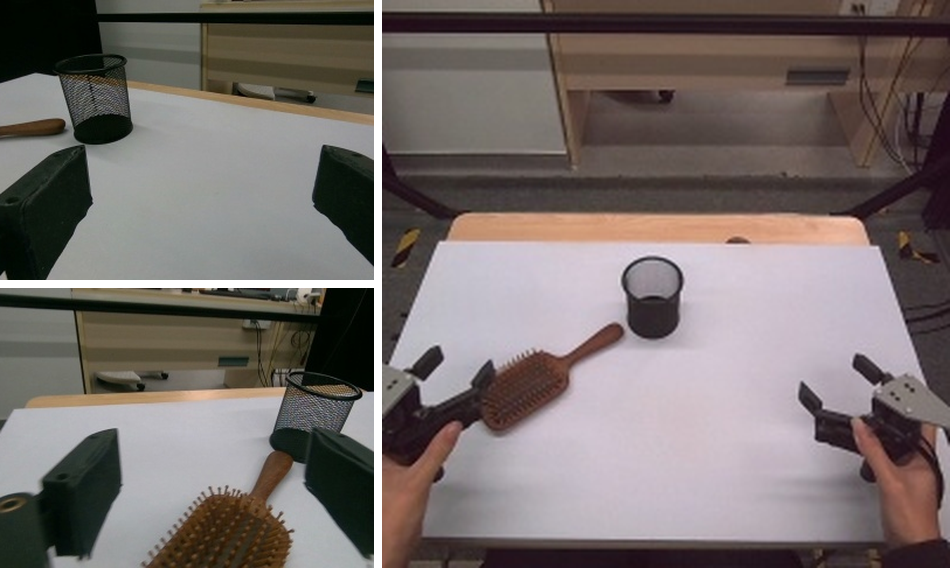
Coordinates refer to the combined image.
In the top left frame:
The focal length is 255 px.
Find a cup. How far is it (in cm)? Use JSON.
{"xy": [95, 99], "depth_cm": 30.4}
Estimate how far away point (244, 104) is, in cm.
48.7
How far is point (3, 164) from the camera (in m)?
0.299
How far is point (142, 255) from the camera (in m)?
0.187
